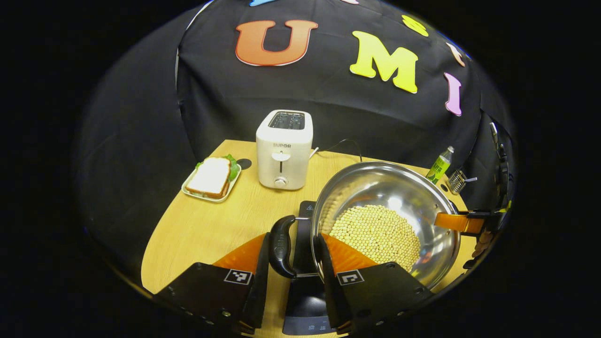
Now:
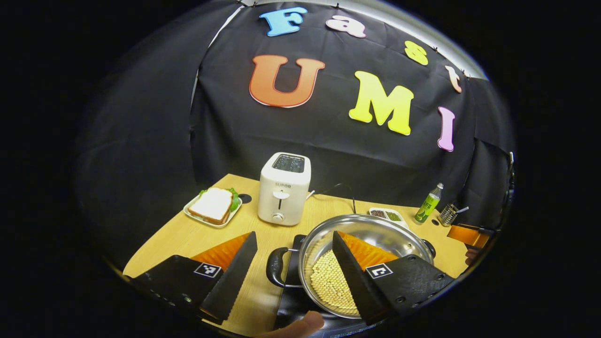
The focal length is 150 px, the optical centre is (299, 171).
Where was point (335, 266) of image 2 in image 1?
[346, 236]
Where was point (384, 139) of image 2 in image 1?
[390, 95]
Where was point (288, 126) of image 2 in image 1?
[283, 83]
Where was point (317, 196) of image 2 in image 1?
[322, 154]
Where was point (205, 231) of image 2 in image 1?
[206, 208]
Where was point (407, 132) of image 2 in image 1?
[414, 90]
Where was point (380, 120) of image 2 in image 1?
[384, 76]
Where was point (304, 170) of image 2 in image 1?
[305, 126]
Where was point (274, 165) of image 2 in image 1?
[271, 124]
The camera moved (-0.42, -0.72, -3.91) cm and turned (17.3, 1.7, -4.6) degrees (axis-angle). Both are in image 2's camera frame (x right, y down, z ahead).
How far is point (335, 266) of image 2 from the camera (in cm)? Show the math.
In image 1: (346, 236)
Lens distortion: too large to triangulate
Depth: about 21.5 cm
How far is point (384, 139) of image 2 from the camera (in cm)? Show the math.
In image 1: (390, 95)
Lens distortion: too large to triangulate
Depth: about 61.4 cm
